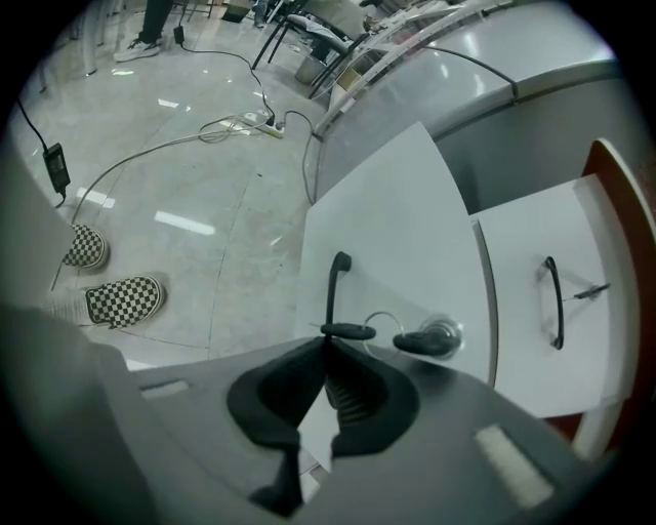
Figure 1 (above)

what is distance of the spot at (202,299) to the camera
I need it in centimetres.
Approx. 33.2 centimeters

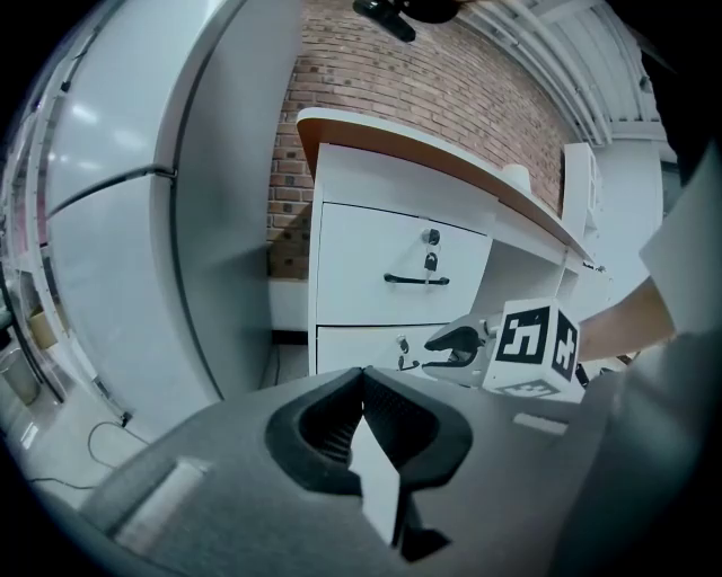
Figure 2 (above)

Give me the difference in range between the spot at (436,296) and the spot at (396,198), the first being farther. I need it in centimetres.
Approx. 5.8 centimeters

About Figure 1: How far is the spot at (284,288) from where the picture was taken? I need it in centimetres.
Approx. 47.8 centimeters

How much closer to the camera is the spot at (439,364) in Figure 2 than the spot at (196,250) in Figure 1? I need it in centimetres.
12.1 centimeters

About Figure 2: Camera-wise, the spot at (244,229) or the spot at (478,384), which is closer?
The spot at (478,384)

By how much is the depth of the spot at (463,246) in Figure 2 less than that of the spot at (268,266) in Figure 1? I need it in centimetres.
20.3 centimeters

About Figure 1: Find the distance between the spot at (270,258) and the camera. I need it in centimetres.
Approx. 47.0 centimeters

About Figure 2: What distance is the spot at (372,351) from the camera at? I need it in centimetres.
Approx. 30.1 centimeters

